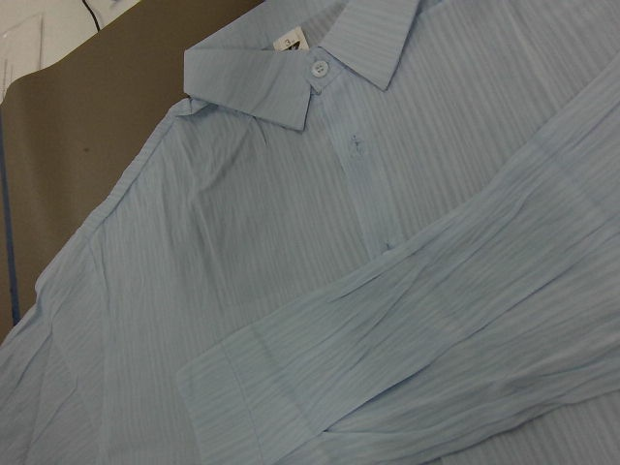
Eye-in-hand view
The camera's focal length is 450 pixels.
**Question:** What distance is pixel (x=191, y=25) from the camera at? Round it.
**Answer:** Depth: 39 centimetres.

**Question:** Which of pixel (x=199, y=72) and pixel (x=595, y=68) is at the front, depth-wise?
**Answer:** Pixel (x=595, y=68), I think.

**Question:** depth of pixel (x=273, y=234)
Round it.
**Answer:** 32 centimetres from the camera.

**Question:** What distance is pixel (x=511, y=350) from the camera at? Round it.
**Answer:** Around 25 centimetres.

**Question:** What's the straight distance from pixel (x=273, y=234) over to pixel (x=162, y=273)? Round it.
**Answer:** Just about 10 centimetres.

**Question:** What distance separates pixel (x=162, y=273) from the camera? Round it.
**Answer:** Roughly 36 centimetres from the viewpoint.

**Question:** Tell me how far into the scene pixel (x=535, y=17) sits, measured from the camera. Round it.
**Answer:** It's 27 centimetres away.

